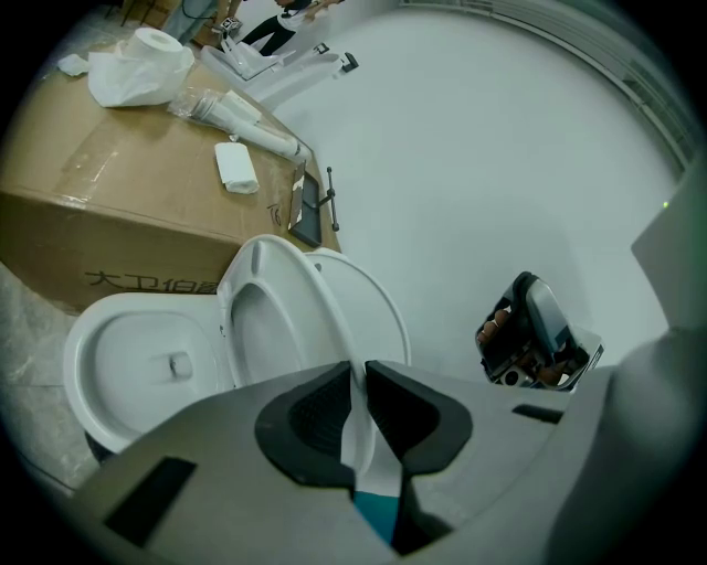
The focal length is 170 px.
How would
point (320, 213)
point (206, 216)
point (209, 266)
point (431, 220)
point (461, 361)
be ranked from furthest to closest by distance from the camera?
point (320, 213)
point (431, 220)
point (461, 361)
point (209, 266)
point (206, 216)

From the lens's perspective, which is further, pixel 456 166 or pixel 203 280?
pixel 456 166

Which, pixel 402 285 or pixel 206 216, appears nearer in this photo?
pixel 206 216

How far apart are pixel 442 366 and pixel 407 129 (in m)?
0.802

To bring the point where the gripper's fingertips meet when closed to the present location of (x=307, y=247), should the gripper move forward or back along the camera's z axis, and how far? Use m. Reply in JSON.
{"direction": "forward", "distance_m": 0.289}

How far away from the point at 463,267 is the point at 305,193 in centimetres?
49.3

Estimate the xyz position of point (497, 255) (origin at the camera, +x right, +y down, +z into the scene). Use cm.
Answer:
(36.2, -6.8, 34.8)

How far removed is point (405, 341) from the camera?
8.68 inches

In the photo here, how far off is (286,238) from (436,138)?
59.3 centimetres

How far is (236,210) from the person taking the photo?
0.246 m

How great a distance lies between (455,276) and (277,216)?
45.6 centimetres

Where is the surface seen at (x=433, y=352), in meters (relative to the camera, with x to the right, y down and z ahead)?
(0.203, 0.184, 0.393)

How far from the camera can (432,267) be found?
0.422 metres

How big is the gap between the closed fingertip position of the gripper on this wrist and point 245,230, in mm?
283

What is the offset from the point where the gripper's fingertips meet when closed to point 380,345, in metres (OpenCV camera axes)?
(0.028, 0.038, 0.117)

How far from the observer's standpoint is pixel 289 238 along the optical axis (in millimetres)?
354

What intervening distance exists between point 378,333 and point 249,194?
1.166 ft

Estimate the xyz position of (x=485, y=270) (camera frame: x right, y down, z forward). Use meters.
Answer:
(0.329, -0.028, 0.360)

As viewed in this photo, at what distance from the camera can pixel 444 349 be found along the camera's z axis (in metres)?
0.382

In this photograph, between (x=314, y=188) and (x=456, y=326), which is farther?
(x=314, y=188)

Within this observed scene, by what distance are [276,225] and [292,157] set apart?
0.286m

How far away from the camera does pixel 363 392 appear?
10.4cm

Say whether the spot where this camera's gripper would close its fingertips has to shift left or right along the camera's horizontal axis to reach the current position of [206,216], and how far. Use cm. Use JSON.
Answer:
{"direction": "left", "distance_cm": 22.9}

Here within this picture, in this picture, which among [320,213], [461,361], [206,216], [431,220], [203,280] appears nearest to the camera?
[206,216]

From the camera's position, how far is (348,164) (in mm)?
570

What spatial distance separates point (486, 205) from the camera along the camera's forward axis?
36.6 centimetres

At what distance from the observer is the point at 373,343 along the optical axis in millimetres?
230
